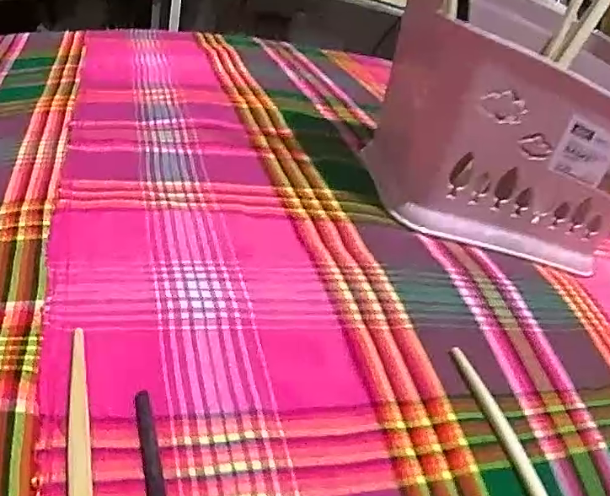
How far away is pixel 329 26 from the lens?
1426 mm

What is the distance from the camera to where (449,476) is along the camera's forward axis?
14.9 centimetres

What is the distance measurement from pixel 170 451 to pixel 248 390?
33 millimetres

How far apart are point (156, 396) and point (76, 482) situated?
1.45 inches

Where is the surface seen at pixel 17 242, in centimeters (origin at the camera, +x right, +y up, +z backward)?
(-11.2, 0.7, -18.4)

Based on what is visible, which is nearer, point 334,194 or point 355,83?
point 334,194

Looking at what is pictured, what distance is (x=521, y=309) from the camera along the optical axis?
0.769 ft

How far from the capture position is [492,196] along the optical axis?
0.26m

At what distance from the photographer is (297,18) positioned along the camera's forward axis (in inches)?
54.80

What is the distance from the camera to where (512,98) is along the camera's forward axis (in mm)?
228

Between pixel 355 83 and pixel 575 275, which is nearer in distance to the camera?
pixel 575 275

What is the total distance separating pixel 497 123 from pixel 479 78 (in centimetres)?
2.6

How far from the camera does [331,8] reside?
1395 mm

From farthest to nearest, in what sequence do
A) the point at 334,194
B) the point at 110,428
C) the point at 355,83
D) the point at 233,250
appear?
the point at 355,83 > the point at 334,194 > the point at 233,250 > the point at 110,428

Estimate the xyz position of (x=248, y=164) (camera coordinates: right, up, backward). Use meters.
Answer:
(-0.029, 0.046, -0.277)

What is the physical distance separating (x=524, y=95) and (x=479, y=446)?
0.16 metres

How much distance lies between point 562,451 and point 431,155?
0.482 ft

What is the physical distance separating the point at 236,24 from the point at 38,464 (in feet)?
4.70

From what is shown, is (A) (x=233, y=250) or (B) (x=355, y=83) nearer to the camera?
(A) (x=233, y=250)

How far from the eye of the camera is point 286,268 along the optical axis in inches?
8.23

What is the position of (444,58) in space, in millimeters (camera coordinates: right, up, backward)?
(67, 91, -228)

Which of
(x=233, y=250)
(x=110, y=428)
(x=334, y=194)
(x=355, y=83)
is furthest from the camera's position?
(x=355, y=83)

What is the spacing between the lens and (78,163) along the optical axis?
9.57 inches
